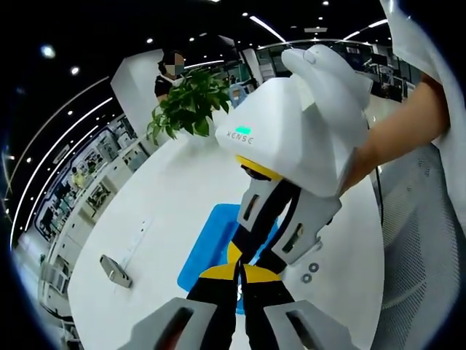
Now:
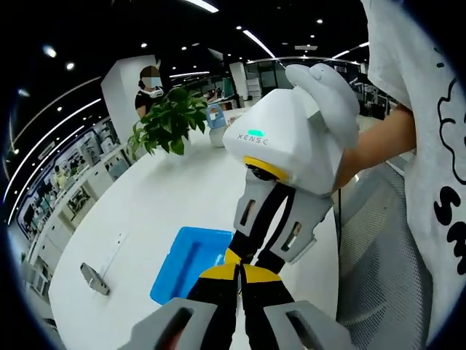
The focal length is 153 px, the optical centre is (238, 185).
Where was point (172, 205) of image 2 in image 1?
[200, 186]
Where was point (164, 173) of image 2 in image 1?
[188, 156]
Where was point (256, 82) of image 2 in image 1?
[269, 67]
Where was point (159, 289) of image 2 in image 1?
[187, 274]
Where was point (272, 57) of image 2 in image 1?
[283, 42]
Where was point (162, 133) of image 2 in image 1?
[184, 115]
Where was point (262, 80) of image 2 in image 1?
[275, 65]
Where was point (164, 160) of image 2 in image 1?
[187, 143]
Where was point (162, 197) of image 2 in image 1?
[188, 180]
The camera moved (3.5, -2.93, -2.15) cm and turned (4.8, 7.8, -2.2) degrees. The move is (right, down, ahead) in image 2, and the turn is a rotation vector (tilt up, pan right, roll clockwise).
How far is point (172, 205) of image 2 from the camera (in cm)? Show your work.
In image 1: (200, 186)
Lens distortion: too large to triangulate
Depth by eye ≈ 46.0 cm
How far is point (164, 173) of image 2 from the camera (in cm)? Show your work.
In image 1: (188, 156)
Lens distortion: too large to triangulate
Depth by eye ≈ 65.4 cm
